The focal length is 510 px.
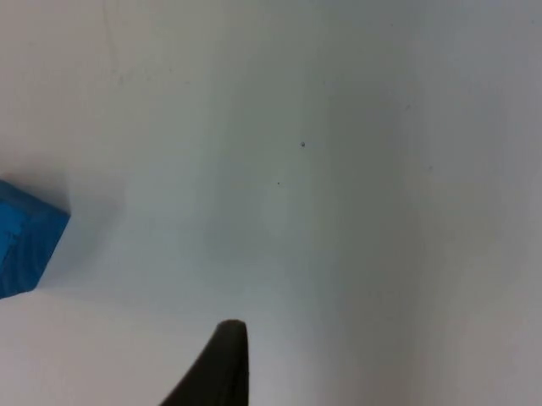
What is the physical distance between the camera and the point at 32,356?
30.6 centimetres

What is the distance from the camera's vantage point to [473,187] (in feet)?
0.992

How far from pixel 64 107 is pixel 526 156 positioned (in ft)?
0.898

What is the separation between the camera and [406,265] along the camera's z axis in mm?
302

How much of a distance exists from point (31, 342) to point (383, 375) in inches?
8.10

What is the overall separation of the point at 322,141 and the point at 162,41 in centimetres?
11.4

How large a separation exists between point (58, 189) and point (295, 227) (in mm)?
143

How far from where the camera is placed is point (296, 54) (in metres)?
0.310

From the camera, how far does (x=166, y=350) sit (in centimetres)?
30.3

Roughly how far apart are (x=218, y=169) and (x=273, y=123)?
4.3cm

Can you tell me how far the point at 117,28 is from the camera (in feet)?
1.030

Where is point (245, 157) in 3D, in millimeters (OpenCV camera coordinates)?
(-15, -36, 307)

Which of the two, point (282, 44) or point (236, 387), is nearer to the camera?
point (236, 387)

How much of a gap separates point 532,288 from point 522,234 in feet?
0.102

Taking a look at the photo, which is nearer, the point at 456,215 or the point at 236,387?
the point at 236,387

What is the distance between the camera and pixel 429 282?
301 mm

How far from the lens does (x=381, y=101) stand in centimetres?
30.7

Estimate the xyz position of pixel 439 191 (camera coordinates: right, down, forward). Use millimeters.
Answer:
(99, -15, 303)

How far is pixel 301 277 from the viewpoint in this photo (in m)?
0.303

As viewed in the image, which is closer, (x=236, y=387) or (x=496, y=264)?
(x=236, y=387)

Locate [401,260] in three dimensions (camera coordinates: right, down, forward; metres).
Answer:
(0.077, 0.025, 0.302)
